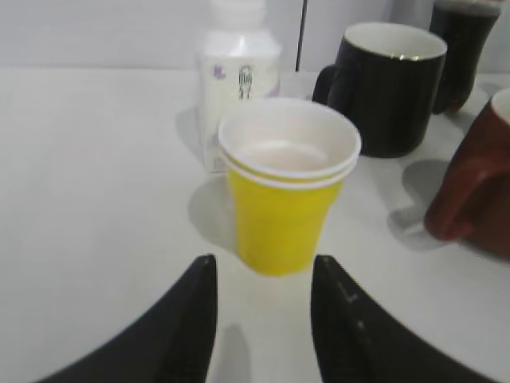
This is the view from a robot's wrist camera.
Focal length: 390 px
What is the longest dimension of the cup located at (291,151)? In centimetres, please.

9.7 cm

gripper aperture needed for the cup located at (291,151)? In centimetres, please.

5.8 cm

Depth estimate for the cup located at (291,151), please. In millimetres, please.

224 mm

